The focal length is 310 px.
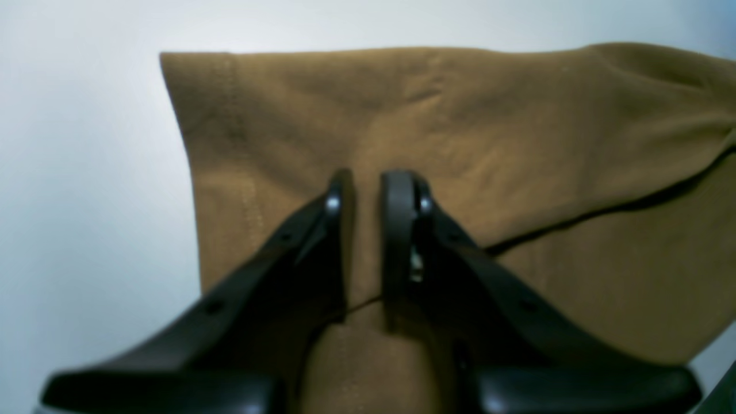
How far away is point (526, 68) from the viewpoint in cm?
14.2

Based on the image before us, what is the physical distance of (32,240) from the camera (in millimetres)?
111

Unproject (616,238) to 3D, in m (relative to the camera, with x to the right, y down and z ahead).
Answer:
(0.115, 0.014, 0.148)

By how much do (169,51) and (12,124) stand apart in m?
0.064

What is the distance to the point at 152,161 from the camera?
0.401 ft

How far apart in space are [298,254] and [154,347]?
0.127 feet

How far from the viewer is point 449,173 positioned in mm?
134

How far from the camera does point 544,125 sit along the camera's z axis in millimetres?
144

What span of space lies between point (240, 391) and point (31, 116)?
0.149 metres

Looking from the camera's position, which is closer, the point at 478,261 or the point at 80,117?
the point at 478,261

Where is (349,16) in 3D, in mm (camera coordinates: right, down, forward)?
(-12, -92, 148)

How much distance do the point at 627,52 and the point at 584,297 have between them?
13.8cm

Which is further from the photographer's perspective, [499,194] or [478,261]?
[499,194]

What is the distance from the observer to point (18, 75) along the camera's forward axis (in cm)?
11.6

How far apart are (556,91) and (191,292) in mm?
180

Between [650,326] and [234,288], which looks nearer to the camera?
[234,288]

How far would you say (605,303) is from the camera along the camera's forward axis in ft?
0.467

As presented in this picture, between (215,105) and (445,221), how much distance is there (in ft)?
0.318

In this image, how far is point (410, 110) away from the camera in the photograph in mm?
132

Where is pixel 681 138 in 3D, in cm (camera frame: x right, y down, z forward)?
(15.9, -3.7, 15.9)

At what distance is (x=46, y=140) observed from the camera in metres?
0.116
